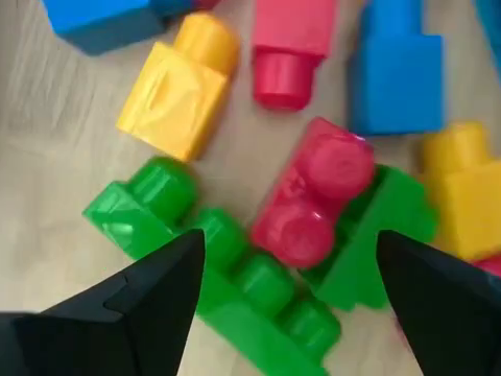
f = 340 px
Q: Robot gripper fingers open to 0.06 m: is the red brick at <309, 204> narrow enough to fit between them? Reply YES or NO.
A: YES
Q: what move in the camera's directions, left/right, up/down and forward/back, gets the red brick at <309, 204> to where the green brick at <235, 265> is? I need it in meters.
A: 0.030 to the left, 0.027 down and 0.015 forward
